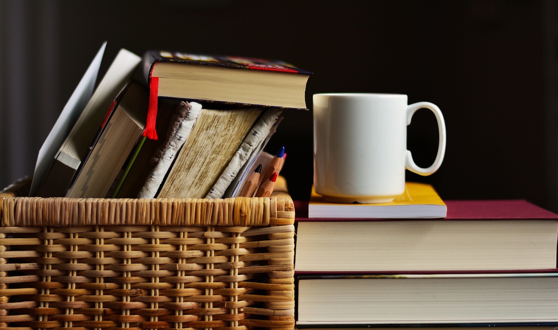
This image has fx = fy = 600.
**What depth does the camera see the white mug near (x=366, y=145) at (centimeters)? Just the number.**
52.9

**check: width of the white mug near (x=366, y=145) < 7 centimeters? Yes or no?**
No.

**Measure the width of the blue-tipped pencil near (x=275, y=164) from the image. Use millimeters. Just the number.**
10

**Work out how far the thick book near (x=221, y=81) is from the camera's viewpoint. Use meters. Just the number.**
0.515

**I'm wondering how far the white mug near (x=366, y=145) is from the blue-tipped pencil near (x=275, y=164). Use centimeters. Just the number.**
8.2

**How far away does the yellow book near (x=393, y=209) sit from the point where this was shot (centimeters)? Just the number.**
51.9

